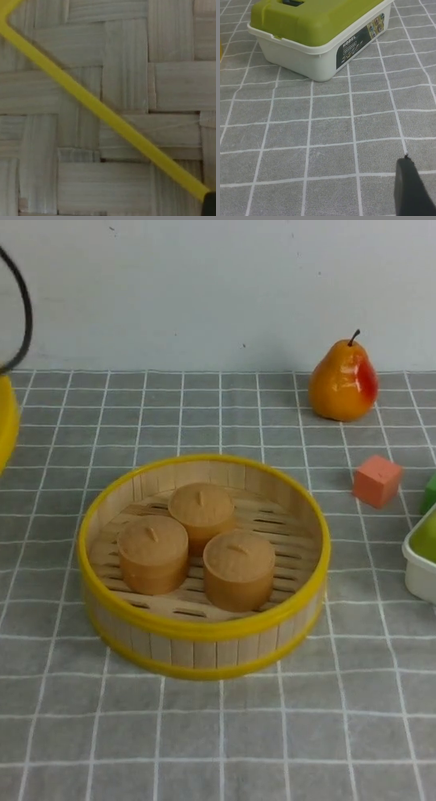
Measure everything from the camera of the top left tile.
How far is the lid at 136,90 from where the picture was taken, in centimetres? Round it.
It's 15 centimetres away.
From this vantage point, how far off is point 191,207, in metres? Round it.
Estimated at 0.14 metres.
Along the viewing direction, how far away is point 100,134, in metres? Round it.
Maybe 0.15 metres.
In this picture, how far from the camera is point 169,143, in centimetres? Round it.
14 centimetres or so.
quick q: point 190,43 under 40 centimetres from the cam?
Yep.
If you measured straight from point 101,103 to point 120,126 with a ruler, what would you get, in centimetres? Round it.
The distance is about 1 centimetre.
